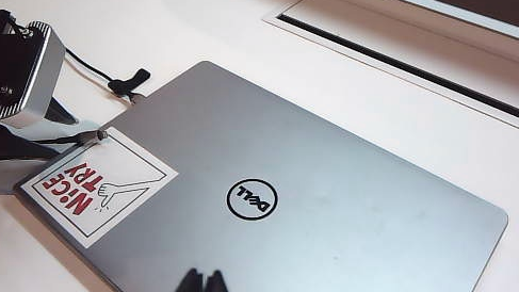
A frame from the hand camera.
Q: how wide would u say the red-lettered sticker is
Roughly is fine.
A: 0.09 meters
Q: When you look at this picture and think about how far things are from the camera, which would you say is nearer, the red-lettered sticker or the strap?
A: The red-lettered sticker
